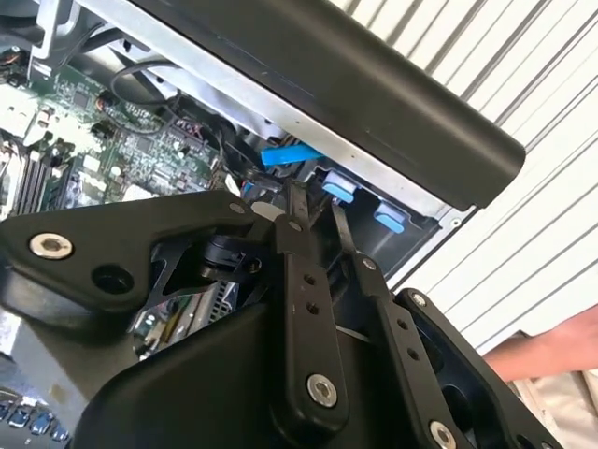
Distance, the spot at <476, 54> to the spot at <531, 292>, in centimeters? Round it.
Answer:
27 centimetres.
For the spot at <93, 31> and the spot at <467, 172>, whose distance to the camera is larger?
Answer:
The spot at <93, 31>.
Could you work out the distance between the spot at <512, 421> and the spot at <93, 31>, in centimeters? Round it.
Answer:
24 centimetres.
Are the camera and the spot at <476, 54> separated by more than 10 centimetres?
Answer:
Yes.
The spot at <531, 292>: how much farther than the spot at <253, 140>, in centimeters? Round it.
Answer:
9 centimetres.
Which is the more distant of the spot at <28, 38> and the spot at <512, 421>?
Answer:
The spot at <28, 38>.
